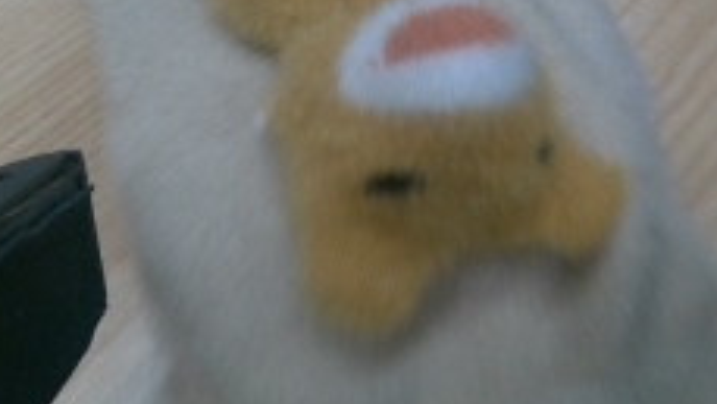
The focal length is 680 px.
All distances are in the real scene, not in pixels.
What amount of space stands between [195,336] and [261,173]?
29 millimetres

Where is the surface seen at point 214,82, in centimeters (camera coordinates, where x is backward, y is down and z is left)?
(-12.8, -2.2, 2.7)

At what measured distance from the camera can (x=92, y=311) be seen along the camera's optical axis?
8.3 cm

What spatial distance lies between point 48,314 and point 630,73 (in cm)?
12.0

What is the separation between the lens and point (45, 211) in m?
0.074

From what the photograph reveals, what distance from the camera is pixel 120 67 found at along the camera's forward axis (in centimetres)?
14.3

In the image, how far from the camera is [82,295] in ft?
0.265

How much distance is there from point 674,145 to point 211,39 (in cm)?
9.6

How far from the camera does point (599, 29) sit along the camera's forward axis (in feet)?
0.470

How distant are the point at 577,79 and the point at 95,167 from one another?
9.5cm

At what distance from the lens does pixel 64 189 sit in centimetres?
7.7

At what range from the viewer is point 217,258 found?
11.2 centimetres

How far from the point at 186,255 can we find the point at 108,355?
3.1cm

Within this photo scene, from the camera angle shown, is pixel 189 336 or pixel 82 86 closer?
pixel 189 336

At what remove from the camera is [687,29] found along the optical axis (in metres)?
0.147

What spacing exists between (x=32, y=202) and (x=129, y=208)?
0.051 m

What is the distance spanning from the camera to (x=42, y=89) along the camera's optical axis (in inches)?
5.74

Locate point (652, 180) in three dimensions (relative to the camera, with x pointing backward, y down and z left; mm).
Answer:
(-125, -4, -55)

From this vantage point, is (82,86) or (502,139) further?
(82,86)

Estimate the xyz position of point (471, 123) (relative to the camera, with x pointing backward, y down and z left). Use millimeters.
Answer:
(-100, -12, -17)
